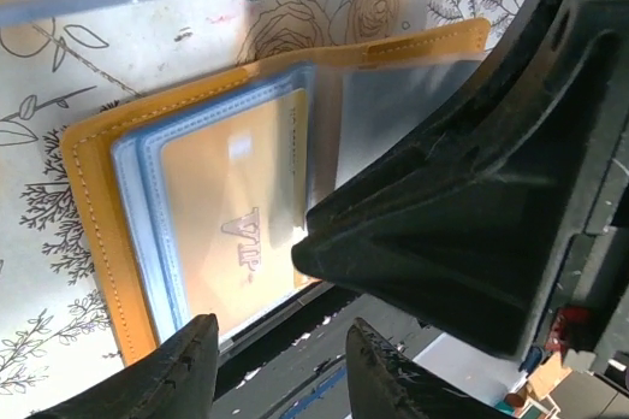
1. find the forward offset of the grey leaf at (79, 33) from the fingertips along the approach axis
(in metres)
0.03 metres along the approach axis.
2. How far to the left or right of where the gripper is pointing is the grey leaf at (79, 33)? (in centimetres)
It comes to 4 centimetres to the left.
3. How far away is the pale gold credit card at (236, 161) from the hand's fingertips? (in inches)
The fingertips are 2 inches from the pale gold credit card at (236, 161).
